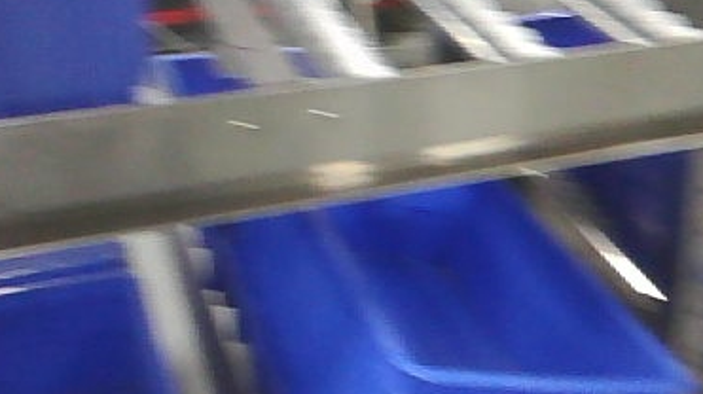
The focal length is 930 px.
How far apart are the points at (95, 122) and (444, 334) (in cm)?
62.6
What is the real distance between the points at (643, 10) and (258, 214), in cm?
45.7
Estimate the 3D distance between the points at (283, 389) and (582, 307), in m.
0.33
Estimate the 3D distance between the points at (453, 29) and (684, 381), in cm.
59.6
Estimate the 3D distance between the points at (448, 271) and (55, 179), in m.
0.66
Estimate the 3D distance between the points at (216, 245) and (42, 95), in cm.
50.0
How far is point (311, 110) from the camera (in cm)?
68.1
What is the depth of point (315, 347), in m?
0.85
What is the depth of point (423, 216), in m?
1.24
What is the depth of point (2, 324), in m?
1.06
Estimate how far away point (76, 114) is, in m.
0.61
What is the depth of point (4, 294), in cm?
104.2
